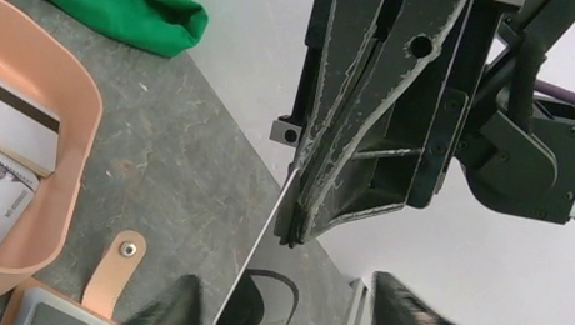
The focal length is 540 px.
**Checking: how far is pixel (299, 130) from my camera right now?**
~24.1 centimetres

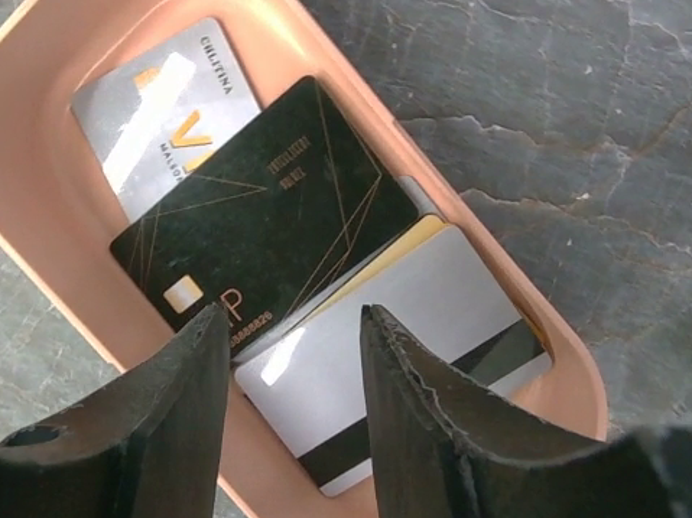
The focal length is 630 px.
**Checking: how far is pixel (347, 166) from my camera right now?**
~18.4 centimetres

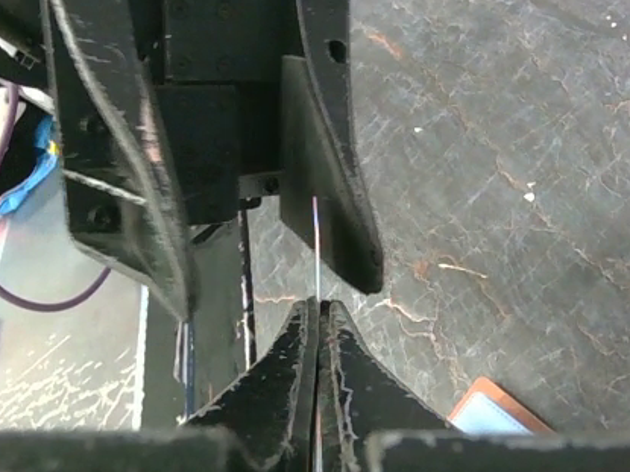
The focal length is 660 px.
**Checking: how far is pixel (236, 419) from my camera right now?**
~8.0 centimetres

